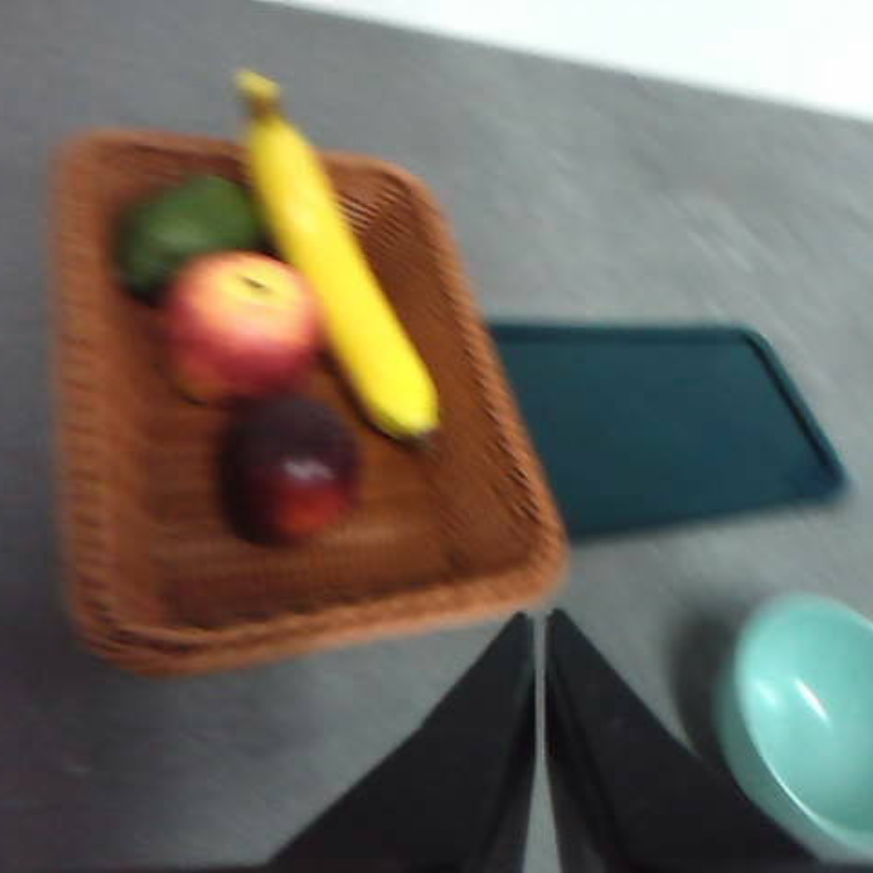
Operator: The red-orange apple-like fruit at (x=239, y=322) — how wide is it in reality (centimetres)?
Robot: 6.9cm
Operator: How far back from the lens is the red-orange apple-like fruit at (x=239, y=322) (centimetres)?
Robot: 36.7cm
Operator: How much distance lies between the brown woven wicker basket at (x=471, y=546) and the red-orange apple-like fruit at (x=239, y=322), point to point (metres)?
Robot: 0.149m
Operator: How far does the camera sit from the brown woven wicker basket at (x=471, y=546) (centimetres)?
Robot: 40.2cm
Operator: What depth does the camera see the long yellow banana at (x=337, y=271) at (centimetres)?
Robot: 42.9cm
